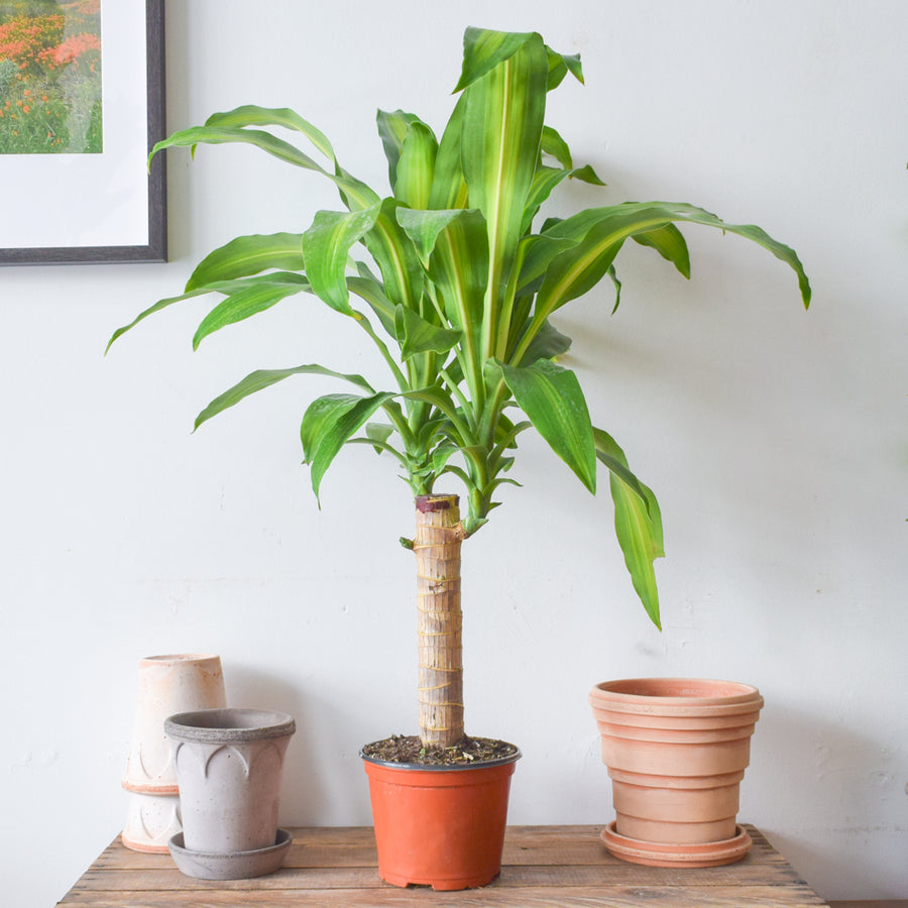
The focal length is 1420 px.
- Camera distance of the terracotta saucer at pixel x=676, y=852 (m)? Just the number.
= 1.43
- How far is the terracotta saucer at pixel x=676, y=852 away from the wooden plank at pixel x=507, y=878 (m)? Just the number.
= 0.17
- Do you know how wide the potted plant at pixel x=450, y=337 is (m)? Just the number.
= 0.68
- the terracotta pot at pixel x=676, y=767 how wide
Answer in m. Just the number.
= 0.19
